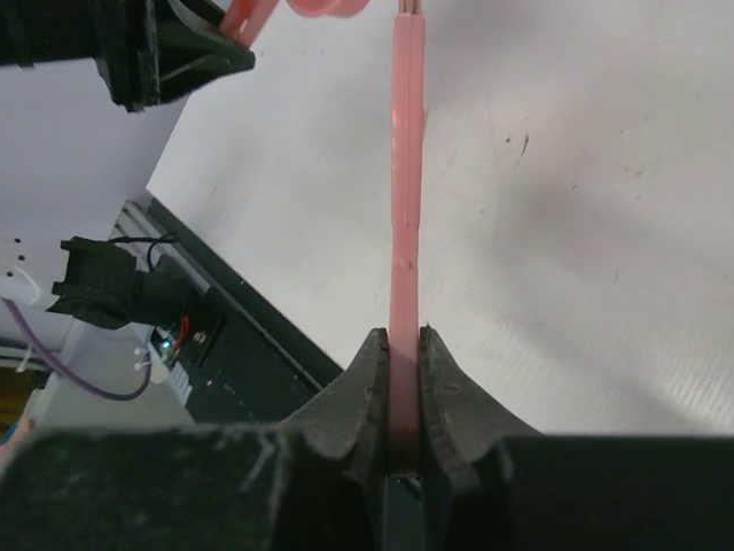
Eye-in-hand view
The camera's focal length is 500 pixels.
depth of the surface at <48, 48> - 27 centimetres
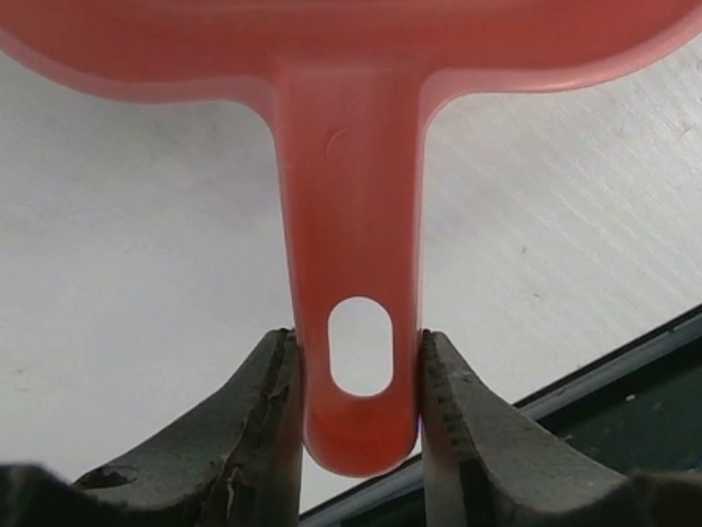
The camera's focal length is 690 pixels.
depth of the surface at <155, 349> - 24 centimetres
